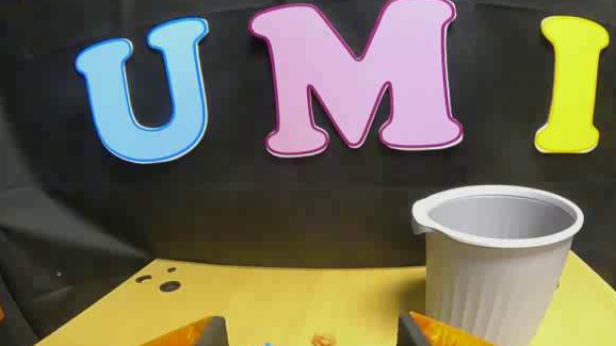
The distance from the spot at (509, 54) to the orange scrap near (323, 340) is 65 centimeters.
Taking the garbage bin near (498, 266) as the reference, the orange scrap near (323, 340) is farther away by 17 centimeters.
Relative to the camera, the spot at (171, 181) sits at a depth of 69 centimeters.
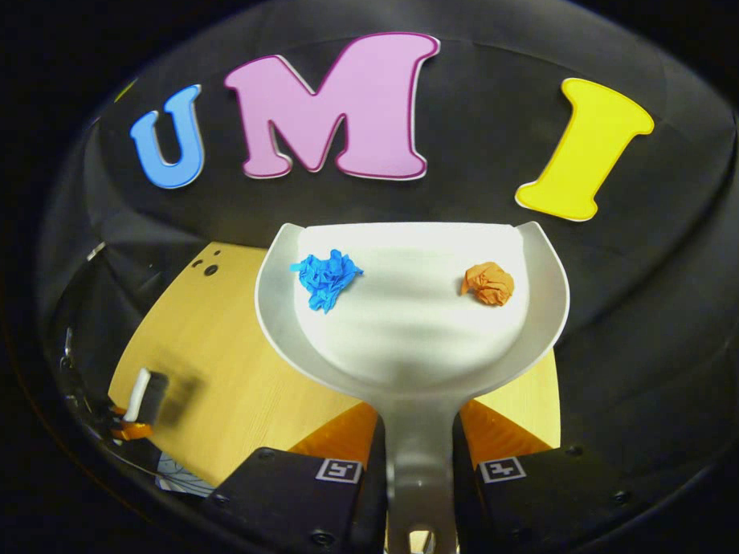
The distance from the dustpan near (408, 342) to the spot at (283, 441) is 37 centimeters.
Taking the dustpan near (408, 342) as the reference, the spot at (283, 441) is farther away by 18 centimeters.
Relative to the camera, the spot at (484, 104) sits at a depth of 21 centimeters.
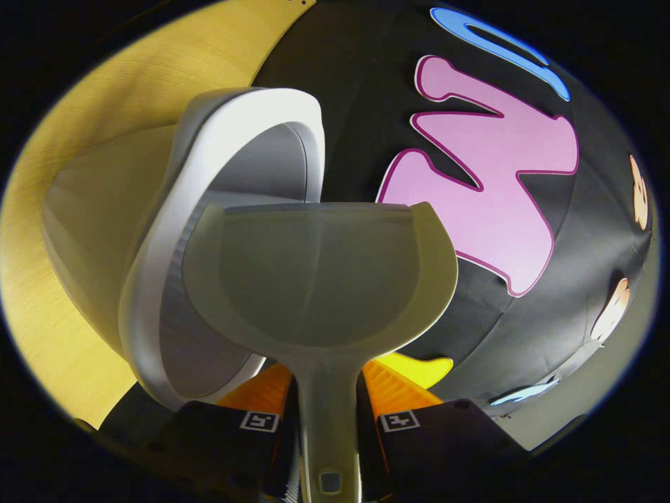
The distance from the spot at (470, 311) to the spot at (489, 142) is 31 centimeters.
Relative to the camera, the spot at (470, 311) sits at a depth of 33 centimeters.
